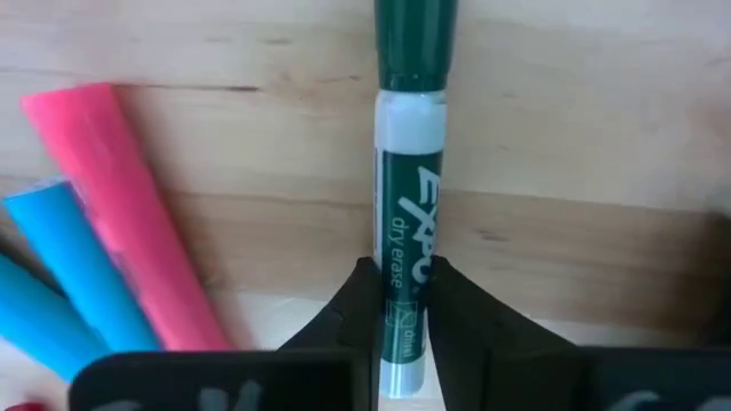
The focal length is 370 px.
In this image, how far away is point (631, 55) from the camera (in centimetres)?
8.6

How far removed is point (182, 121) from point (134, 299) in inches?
2.21

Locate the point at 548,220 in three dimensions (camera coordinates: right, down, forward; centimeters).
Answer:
(5.1, 0.4, 10.4)

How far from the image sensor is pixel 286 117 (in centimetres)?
9.8

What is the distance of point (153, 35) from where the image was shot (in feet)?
0.301

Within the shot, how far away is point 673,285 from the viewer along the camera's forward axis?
0.110 m

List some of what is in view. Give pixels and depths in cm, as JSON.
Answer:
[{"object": "dark green marker", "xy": [407, 247], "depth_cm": 9.1}, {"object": "blue marker", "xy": [70, 280], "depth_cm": 10.4}, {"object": "pink marker", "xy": [126, 211], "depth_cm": 9.6}]

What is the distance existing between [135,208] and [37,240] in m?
0.030

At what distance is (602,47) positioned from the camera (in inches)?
3.37

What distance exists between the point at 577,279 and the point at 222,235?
0.109 m

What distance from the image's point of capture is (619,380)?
35 mm

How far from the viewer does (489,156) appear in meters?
0.098

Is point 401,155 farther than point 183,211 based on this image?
No

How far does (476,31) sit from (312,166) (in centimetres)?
5.3

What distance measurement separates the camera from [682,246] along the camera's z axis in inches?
4.10

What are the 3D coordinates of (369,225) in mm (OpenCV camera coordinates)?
(1, 5, 109)

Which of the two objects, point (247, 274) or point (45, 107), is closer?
point (45, 107)

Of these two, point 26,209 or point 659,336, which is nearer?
point 26,209
